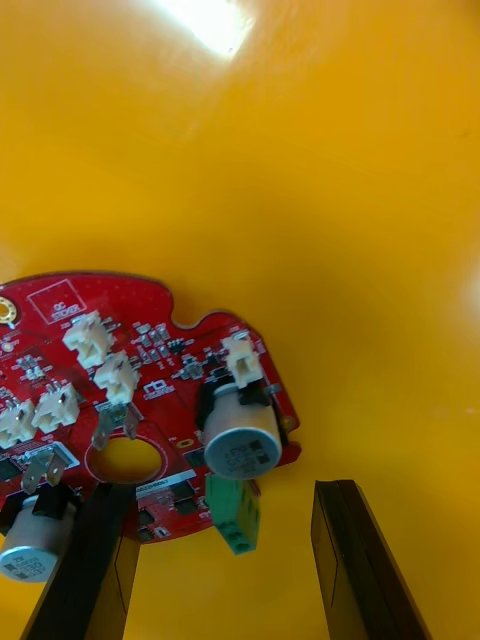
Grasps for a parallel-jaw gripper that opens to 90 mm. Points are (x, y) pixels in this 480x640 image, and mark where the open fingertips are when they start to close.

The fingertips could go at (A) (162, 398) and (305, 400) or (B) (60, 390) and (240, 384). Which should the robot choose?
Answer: A

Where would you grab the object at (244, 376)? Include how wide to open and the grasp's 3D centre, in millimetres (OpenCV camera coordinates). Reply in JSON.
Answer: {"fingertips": [[149, 391], [319, 392]], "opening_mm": 38, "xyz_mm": [1, 18, 88]}

